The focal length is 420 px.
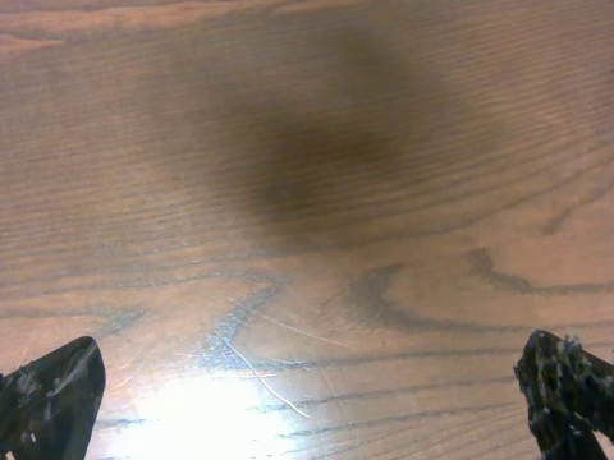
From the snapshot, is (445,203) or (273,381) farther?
(445,203)

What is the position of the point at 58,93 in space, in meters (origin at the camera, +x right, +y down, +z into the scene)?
(-0.159, -0.087, 0.262)

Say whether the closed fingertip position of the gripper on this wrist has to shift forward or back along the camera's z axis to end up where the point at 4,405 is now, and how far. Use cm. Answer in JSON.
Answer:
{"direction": "back", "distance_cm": 2.9}

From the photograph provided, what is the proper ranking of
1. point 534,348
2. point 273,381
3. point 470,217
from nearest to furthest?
1. point 534,348
2. point 273,381
3. point 470,217

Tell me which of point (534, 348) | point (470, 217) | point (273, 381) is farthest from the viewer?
point (470, 217)

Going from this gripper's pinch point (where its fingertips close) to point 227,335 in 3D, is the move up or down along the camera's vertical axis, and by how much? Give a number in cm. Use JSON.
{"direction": "down", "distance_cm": 2.9}

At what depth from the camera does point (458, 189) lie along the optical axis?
0.269 m

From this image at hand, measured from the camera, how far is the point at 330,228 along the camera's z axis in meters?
0.261

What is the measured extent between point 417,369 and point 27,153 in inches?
10.87

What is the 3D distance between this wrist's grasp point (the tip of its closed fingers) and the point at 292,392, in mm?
164

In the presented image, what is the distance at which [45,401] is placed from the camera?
7.4cm

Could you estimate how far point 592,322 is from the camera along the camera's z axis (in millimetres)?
263

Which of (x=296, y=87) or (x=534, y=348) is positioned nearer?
(x=534, y=348)

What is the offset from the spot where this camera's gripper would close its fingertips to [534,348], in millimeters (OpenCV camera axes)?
(51, -8, -4)

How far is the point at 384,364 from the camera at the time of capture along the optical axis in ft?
0.825

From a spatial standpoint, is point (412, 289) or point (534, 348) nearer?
point (534, 348)

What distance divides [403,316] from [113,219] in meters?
0.188

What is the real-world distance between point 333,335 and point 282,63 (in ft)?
0.586

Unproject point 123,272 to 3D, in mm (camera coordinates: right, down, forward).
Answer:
(-111, 26, 250)

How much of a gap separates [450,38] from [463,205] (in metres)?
0.116

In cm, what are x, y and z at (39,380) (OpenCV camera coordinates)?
(-4.8, 2.7, 7.4)

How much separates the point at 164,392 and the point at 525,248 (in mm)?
240

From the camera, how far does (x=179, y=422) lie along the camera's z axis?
0.788ft

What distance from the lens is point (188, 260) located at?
253mm

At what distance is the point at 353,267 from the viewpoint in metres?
0.258

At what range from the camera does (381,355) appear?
25.2 centimetres

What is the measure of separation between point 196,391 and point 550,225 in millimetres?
245
